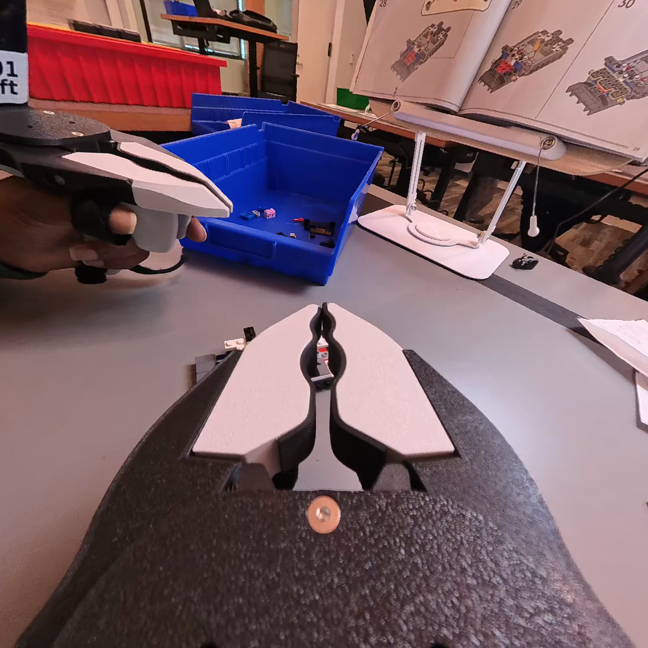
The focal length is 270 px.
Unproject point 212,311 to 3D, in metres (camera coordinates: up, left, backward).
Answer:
(0.012, 0.107, -0.260)

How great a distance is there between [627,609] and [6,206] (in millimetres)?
432

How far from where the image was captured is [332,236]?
1.337 feet

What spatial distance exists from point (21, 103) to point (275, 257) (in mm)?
199

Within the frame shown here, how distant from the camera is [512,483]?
0.06 metres

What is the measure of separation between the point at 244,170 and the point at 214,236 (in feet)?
0.67

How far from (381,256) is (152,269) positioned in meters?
0.28

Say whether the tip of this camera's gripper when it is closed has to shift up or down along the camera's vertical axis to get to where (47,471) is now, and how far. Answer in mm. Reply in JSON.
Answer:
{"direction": "down", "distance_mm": 90}

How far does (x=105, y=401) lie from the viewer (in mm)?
183

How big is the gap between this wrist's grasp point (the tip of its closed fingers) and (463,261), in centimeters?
34.4

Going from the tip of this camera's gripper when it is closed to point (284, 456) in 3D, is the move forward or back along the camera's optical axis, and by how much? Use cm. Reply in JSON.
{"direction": "back", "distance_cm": 7.5}

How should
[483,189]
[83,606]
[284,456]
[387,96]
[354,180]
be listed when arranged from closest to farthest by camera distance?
[83,606] < [284,456] < [387,96] < [354,180] < [483,189]

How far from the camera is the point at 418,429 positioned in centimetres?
6.9

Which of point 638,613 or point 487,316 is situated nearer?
point 638,613

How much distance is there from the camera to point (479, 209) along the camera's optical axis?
209.8 centimetres

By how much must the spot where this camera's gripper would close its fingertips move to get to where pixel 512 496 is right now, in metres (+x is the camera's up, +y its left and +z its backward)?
(-0.044, -0.039, 0.089)

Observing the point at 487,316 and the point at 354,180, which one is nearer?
the point at 487,316

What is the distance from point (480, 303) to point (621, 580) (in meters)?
0.25

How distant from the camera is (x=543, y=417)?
0.22 meters

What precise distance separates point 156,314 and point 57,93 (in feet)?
2.15

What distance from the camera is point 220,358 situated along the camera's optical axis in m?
0.22

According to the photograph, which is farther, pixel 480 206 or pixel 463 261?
pixel 480 206

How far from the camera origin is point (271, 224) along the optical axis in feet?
1.34

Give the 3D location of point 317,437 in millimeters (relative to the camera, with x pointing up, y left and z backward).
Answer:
(-77, 4, -185)

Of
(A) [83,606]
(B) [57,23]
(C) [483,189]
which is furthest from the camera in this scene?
(C) [483,189]

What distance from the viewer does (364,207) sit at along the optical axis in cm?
52.5

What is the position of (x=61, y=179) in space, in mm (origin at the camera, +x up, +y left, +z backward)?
(84, 151, -157)
